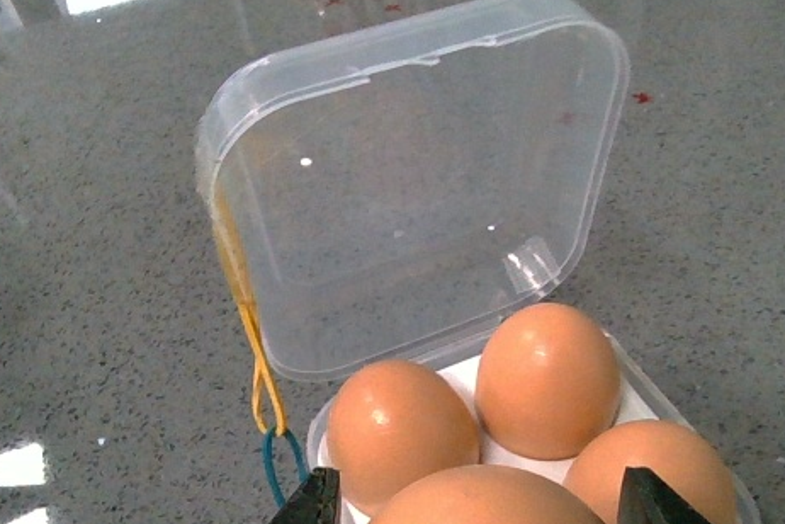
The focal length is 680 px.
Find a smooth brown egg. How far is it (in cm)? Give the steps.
Position in the image: (400, 426)
Edge pixels: (331, 460), (458, 394)
Apparent span = √((458 − 331)² + (460 − 394)²) = 143 px
Physical span ≈ 3.7 cm
Distance = focal length × physical span / apparent span = 680 × 3.7 / 143 = 17.6 cm
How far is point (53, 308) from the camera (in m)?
0.29
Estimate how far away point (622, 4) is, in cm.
46.3
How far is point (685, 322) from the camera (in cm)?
25.9
